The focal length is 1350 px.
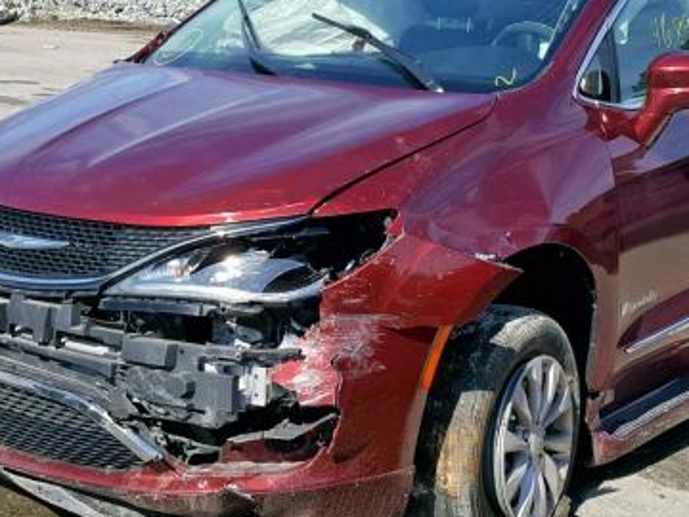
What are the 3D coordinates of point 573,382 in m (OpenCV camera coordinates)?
(0.76, 0.41, 4.43)

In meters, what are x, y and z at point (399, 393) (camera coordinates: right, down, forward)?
(0.15, 0.37, 3.70)

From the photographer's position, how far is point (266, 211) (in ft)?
11.8

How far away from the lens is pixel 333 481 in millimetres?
3637

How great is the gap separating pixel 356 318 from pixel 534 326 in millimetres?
784

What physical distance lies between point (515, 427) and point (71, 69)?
1935cm

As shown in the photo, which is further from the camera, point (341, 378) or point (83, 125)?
point (83, 125)

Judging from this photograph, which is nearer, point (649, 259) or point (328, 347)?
point (328, 347)

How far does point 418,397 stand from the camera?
12.3 feet

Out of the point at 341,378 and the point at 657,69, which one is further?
the point at 657,69

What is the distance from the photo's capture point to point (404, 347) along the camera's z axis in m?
3.68

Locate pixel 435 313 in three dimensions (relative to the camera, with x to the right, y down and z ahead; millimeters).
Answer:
(251, 151, 3716)

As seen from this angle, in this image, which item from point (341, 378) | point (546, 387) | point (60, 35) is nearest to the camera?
point (341, 378)

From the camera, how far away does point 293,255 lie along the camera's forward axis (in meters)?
3.64

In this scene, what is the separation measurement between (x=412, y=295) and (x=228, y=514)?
0.76 m

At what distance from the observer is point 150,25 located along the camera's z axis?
38.4 metres

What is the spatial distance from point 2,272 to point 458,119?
141 centimetres

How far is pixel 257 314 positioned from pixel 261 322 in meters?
0.05

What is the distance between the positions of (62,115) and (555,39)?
65.8 inches

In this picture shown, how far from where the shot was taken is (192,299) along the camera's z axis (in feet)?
11.7

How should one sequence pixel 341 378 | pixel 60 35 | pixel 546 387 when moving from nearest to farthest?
pixel 341 378, pixel 546 387, pixel 60 35

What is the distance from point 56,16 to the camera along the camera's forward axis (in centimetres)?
3708

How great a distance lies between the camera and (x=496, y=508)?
4.09 m
